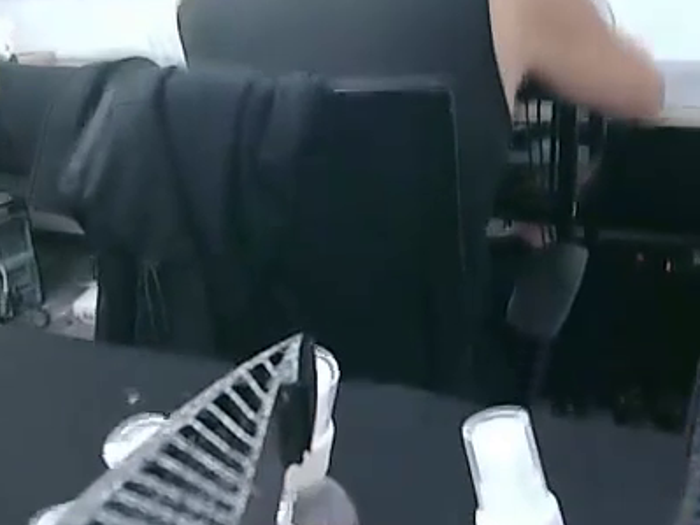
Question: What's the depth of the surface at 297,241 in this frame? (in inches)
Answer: Somewhere near 27.3 in.

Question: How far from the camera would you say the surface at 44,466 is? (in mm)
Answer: The depth is 438 mm.

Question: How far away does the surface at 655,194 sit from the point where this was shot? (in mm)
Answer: Roughly 1814 mm.

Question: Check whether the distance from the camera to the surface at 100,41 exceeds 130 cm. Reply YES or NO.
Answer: YES

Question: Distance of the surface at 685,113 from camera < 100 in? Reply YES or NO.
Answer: YES

